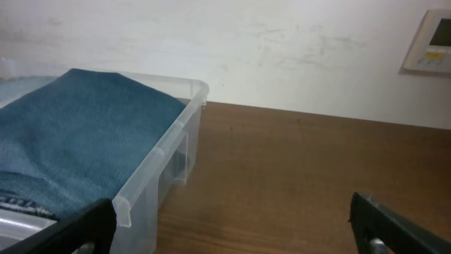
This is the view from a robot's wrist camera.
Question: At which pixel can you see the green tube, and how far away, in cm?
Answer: I can't find the green tube in this picture.

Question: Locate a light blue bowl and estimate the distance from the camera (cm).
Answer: This photo doesn't show any light blue bowl.

